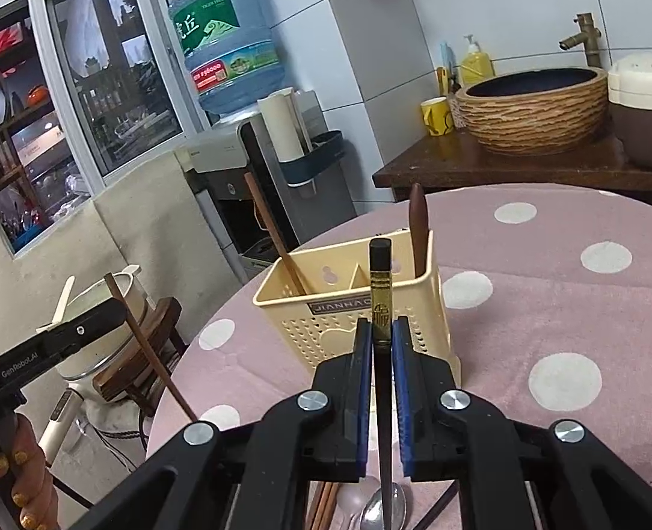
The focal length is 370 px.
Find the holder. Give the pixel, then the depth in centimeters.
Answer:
(344, 322), 27.7 centimeters

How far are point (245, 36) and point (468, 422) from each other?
39.06 inches

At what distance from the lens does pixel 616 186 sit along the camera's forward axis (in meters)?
0.51

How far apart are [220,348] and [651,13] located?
1.24 metres

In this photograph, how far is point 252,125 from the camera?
2.779 feet

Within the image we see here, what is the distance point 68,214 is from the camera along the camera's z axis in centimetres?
87.8

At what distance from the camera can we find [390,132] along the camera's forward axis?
3.181ft

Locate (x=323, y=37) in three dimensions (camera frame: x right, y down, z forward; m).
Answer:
(-0.023, -0.582, 0.828)

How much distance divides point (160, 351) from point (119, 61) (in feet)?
3.09

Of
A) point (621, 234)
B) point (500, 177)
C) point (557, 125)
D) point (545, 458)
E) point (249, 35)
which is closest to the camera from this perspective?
point (545, 458)

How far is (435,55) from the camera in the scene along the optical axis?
1037mm

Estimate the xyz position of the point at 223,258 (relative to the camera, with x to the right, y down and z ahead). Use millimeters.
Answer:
(-346, -16, 1217)

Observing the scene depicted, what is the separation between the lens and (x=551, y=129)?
591 mm

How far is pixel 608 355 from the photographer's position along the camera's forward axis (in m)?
0.27

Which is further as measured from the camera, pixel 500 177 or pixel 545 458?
pixel 500 177

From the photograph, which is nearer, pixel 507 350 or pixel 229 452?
pixel 229 452

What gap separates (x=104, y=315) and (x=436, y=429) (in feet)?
0.72

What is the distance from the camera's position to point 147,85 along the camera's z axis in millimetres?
1019
